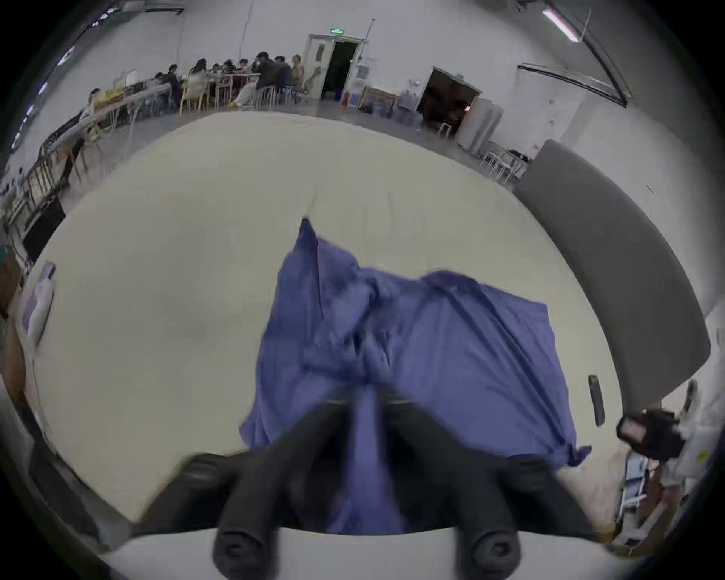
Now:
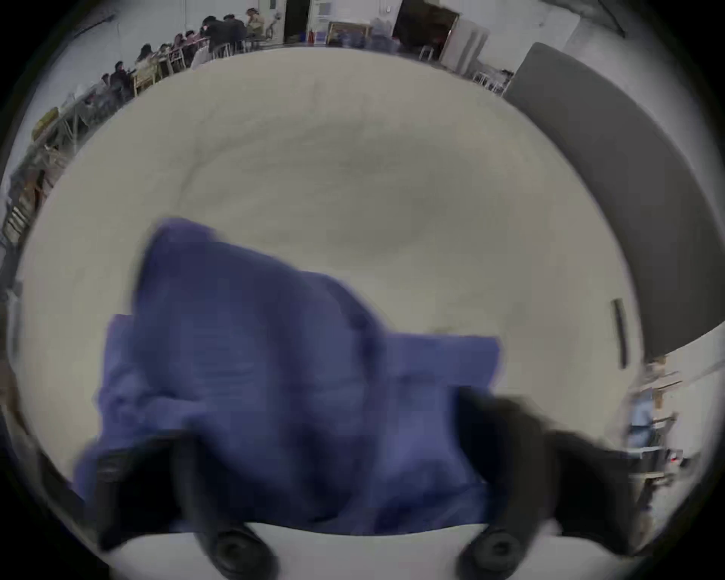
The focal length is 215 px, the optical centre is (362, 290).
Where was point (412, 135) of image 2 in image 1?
[462, 270]
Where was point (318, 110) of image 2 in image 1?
[403, 239]
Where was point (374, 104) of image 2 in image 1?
[435, 234]
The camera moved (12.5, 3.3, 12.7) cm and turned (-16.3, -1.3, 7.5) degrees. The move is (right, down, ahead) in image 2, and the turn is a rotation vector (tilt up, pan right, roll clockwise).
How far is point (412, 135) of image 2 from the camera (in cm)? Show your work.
Match in image 1: (462, 270)
Lens distortion: too large to triangulate
Depth: about 23.1 cm
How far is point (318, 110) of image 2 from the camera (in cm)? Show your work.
Match in image 1: (403, 239)
Lens distortion: too large to triangulate
Depth: about 22.2 cm
